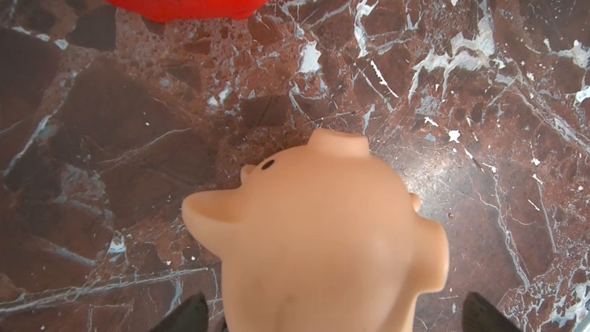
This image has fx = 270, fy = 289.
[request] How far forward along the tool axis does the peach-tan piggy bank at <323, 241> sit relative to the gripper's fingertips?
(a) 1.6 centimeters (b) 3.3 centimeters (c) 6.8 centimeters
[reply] a
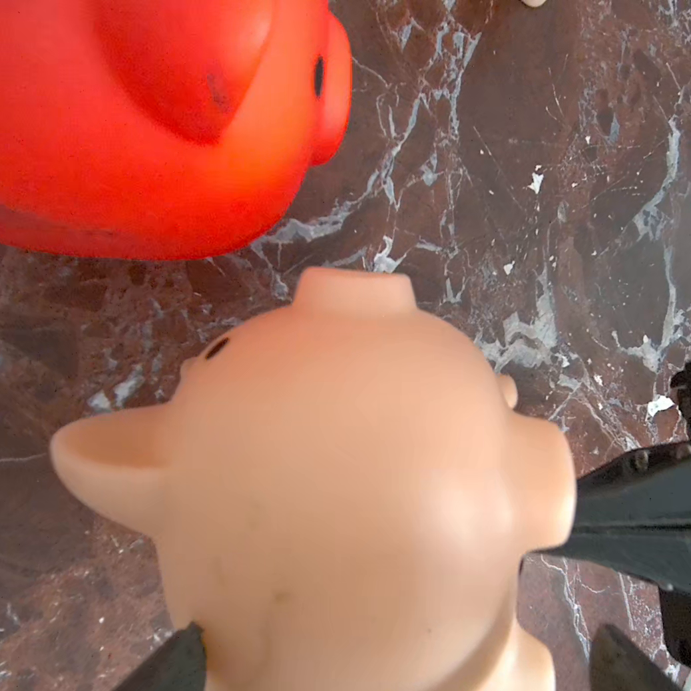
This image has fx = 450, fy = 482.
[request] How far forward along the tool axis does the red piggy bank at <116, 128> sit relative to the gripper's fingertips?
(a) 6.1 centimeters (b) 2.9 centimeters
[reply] b
